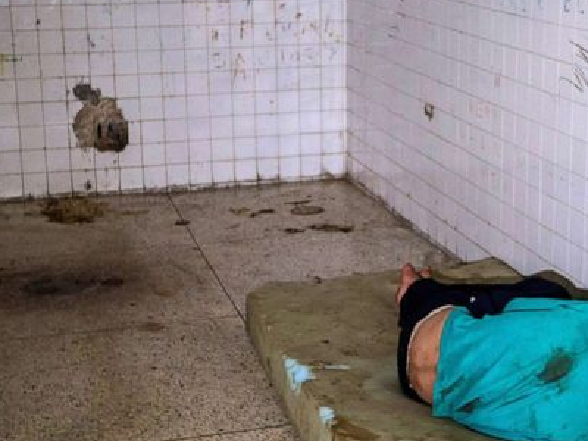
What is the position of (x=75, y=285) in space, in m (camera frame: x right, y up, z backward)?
(-0.91, -0.27, -5.03)

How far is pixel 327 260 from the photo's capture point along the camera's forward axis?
5.26 m

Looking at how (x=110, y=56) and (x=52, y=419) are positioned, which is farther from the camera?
(x=110, y=56)

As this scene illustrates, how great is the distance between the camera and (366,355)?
145 inches

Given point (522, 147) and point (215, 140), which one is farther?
point (215, 140)

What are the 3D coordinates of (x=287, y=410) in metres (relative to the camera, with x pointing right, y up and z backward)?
(-0.02, -0.60, -3.69)

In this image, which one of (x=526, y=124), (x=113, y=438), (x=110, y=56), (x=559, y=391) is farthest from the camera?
(x=110, y=56)

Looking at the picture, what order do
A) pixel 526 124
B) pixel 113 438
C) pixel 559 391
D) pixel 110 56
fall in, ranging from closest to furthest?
pixel 559 391 < pixel 113 438 < pixel 526 124 < pixel 110 56

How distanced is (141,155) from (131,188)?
20 centimetres

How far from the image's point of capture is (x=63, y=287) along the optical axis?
5023 mm

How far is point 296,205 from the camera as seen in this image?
243 inches

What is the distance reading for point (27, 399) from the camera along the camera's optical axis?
394 centimetres

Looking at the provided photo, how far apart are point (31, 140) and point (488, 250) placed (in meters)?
2.72

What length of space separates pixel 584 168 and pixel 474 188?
1027 mm

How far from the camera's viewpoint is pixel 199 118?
21.2 feet

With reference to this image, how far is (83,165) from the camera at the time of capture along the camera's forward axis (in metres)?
6.38

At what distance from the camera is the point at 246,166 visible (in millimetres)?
6584

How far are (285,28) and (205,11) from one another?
46 centimetres

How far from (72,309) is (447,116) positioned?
1790mm

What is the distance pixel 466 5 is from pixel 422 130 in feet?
2.68

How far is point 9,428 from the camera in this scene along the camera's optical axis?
3.74m

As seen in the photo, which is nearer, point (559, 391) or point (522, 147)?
point (559, 391)

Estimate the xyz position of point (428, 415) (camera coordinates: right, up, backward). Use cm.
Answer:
(38, -54, -323)
